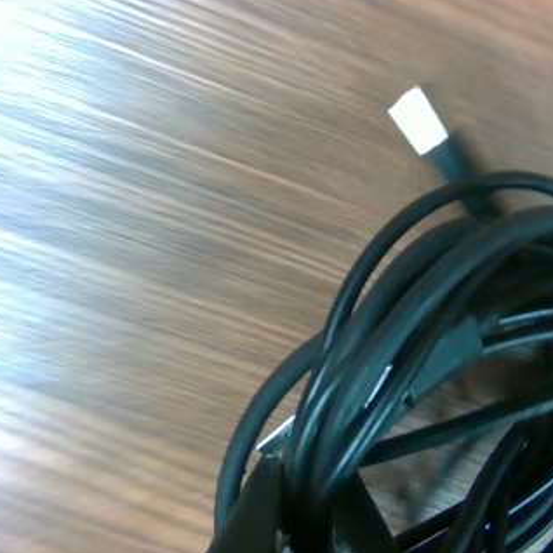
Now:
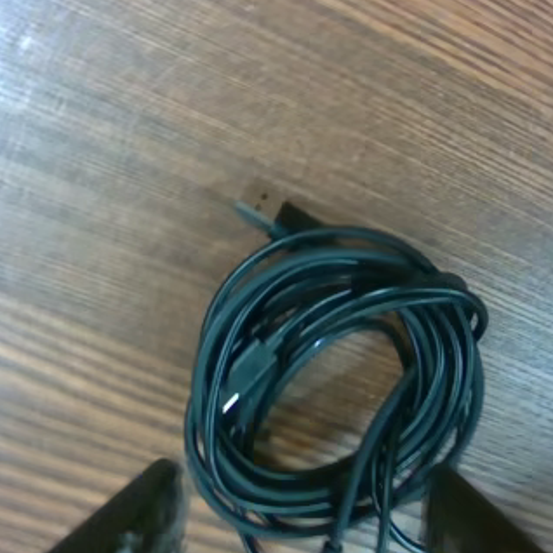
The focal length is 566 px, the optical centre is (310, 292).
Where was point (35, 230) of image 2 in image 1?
[87, 327]
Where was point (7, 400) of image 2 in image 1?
[65, 512]
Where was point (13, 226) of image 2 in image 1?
[62, 324]
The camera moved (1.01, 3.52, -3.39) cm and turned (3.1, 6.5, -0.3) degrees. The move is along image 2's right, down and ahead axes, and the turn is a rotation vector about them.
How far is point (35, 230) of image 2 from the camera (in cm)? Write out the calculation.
Same point in image 1: (87, 327)
Lens distortion: small
Without the rotation = (87, 327) rotated by (-3.1, -6.5, 0.3) degrees = (7, 359)
Parallax in y = 359 − 230 = 129 px
Pixels from centre = 359 − 292 = 67 px
Depth = (focal length × move down − pixels from centre × move ahead) / parallax = (566 × 3.52 − 67 × (-3.39)) / 129 = (1992.32 − (-227.13)) / 129 = 2219.45 / 129 = 17.2 cm
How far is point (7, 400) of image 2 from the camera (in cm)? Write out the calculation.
Same point in image 1: (65, 512)
Lens distortion: small
Without the rotation = (65, 512) rotated by (-3.1, -6.5, 0.3) degrees = (-24, 561)
Parallax in y = 561 − 400 = 161 px
Pixels from centre = 561 − 292 = 269 px
Depth = (focal length × move down − pixels from centre × move ahead) / parallax = (566 × 3.52 − 269 × (-3.39)) / 161 = (1992.32 − (-911.91)) / 161 = 2904.23 / 161 = 18.0 cm
